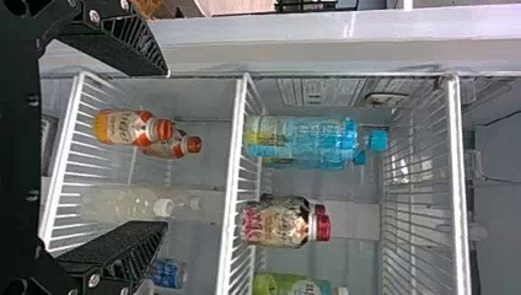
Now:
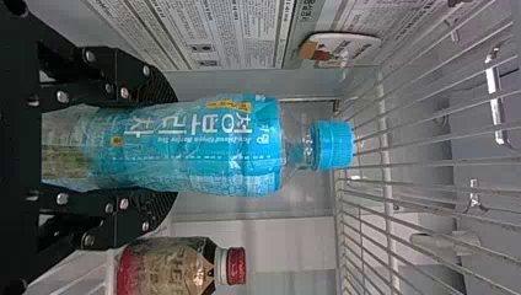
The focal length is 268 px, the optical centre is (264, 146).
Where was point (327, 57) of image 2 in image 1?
[380, 103]
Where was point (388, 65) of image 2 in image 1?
[415, 109]
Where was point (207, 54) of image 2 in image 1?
[315, 99]
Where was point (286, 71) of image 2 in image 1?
[356, 108]
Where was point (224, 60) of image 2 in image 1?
[323, 101]
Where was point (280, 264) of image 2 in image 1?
[340, 232]
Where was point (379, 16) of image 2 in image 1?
[407, 88]
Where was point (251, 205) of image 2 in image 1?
[323, 191]
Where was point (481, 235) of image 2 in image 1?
[488, 227]
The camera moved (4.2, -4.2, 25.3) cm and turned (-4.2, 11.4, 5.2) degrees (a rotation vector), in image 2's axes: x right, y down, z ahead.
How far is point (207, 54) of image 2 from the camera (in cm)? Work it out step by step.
In image 1: (315, 99)
Lens distortion: small
Without the rotation = (315, 99) rotated by (4.2, -11.4, -5.2) degrees = (256, 77)
Shift in x = 256 − 207 = 49 px
Pixels from centre = 256 − 264 = -8 px
Depth = (focal length × move right − pixels from centre × move ahead) ÷ shift = (268 × 4.2 − (-8) × 25.3) ÷ 49 = (1125.6 − (-202.4)) ÷ 49 = 1328 ÷ 49 = 27.1 cm
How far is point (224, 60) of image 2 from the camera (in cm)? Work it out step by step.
In image 1: (323, 101)
Lens distortion: small
Without the rotation = (323, 101) rotated by (4.2, -11.4, -5.2) degrees = (264, 79)
Shift in x = 264 − 224 = 40 px
Pixels from centre = 264 − 264 = 0 px
Depth = (focal length × move right − pixels from centre × move ahead) ÷ shift = (268 × 4.2 − 0 × 25.3) ÷ 40 = (1125.6 − 0) ÷ 40 = 1125.6 ÷ 40 = 28.1 cm
